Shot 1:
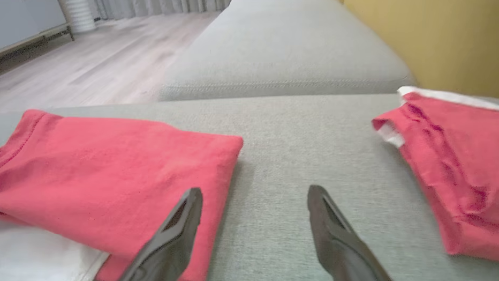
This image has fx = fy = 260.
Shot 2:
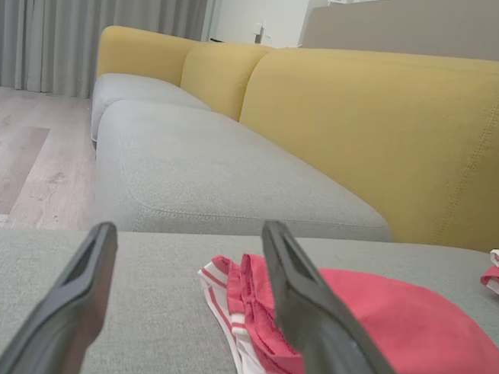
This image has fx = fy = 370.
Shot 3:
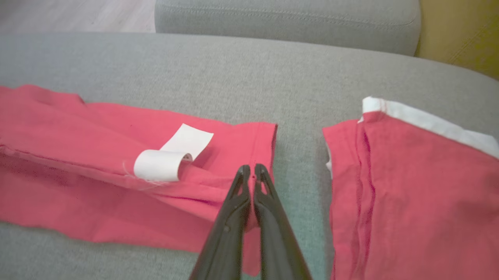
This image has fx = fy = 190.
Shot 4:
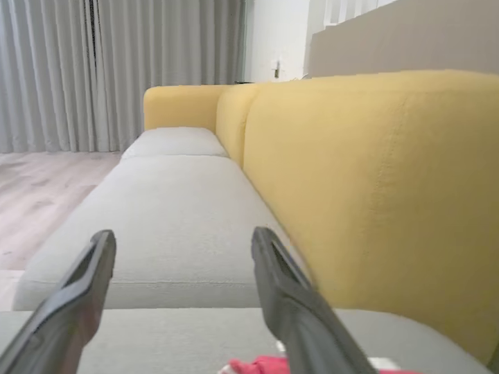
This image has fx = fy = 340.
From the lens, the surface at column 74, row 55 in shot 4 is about 3305mm away.
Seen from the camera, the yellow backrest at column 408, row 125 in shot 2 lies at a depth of 870mm.
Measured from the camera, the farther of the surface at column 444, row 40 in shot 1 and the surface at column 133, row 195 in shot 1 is the surface at column 444, row 40 in shot 1.
